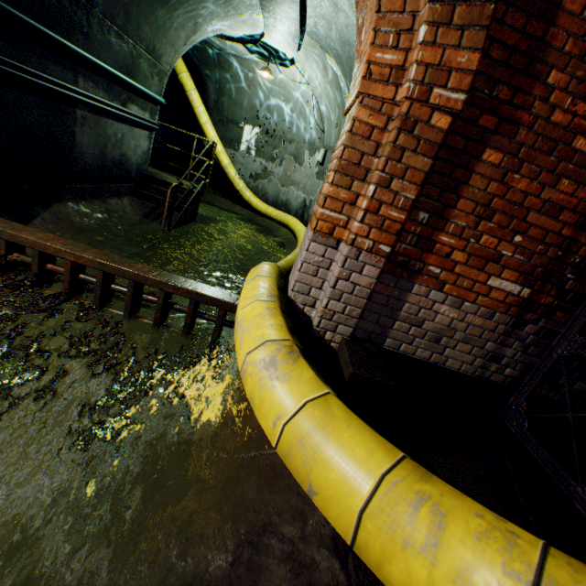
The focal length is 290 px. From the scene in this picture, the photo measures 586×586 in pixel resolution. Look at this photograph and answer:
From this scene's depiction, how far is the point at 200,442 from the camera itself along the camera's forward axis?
205cm

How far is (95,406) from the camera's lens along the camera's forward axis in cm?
221

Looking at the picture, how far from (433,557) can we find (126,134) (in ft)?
24.8

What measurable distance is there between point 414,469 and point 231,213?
10823 mm

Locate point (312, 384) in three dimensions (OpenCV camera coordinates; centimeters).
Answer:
(10, 47, 150)

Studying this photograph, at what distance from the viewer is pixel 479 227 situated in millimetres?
2307

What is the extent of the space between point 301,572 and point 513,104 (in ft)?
10.0

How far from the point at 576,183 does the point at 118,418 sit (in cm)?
383

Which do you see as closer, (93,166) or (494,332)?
(494,332)

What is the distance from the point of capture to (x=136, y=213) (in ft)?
20.4

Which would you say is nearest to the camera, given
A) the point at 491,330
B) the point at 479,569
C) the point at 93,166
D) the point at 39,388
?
the point at 479,569

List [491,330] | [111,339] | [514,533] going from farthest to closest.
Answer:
[111,339] → [491,330] → [514,533]

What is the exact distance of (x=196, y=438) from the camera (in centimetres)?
208

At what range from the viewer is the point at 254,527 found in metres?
1.56

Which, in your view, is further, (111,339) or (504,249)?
(111,339)

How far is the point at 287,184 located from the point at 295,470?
10.5 meters

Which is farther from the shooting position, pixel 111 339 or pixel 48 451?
pixel 111 339

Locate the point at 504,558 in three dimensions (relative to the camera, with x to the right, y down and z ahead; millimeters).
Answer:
(586, 733, 810)

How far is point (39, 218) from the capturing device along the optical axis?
4.10 metres

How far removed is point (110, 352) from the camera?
277 cm

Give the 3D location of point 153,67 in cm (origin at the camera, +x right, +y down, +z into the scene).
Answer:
(-285, -460, 597)

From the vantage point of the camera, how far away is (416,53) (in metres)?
1.84

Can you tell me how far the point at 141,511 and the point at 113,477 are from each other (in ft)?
0.90
